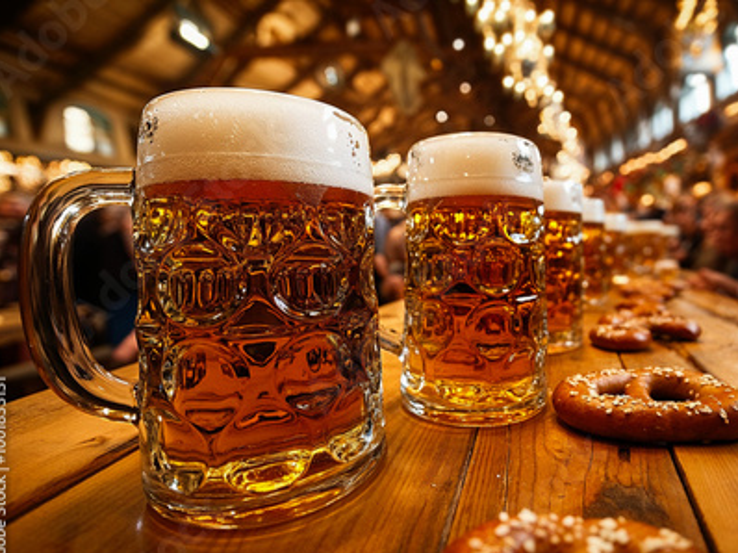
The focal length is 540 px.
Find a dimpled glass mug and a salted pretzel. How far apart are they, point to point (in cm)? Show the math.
Dimpled glass mug: pixel (229, 305), depth ≈ 24.6 cm
Salted pretzel: pixel (655, 405), depth ≈ 30.6 cm
Gap across the image ≈ 22.4 cm
Depth gap = 30.6 − 24.6 = 6.0 cm
Straight-line distance = √(gap across the image² + depth gap²) = √(22.4² + 6.0²) = 23.2 cm
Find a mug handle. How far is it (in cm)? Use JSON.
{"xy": [60, 292], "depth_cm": 25.9}
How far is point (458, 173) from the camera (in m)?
0.343
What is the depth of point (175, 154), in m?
0.241
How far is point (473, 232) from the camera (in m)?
0.346
